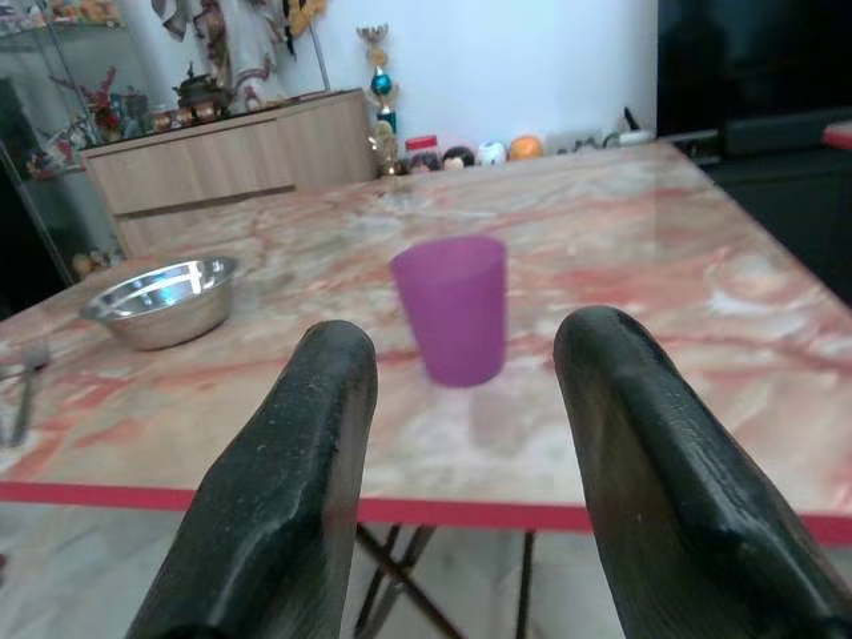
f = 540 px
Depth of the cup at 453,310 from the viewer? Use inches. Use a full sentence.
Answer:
The cup at 453,310 sits 12.5 in from the camera.
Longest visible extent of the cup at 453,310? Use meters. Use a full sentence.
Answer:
Physically, the cup at 453,310 is about 0.099 m in length.
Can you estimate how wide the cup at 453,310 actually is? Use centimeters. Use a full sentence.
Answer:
The cup at 453,310 has a width of 6.2 cm.
